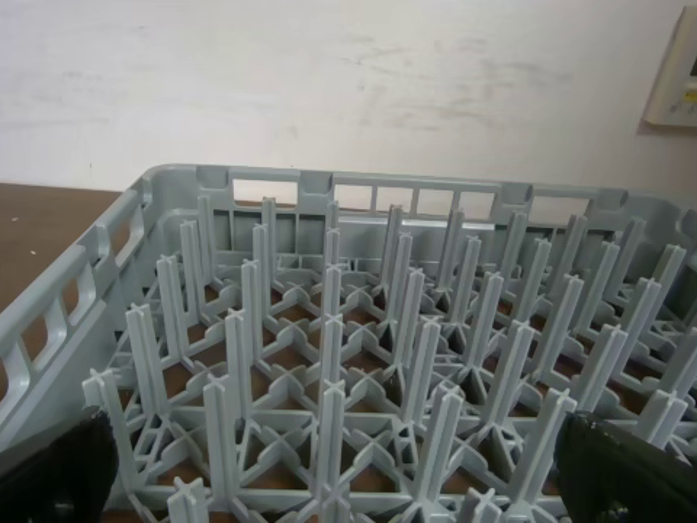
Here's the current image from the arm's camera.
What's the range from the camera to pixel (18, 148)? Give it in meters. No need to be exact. About 0.59 meters.
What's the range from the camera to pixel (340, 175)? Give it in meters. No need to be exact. About 0.44 meters.
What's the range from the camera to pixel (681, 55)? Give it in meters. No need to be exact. About 0.52 meters.
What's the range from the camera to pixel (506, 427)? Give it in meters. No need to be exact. About 0.30 meters.
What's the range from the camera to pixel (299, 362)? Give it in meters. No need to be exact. About 0.35 meters.
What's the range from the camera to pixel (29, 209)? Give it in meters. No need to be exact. About 0.55 meters.
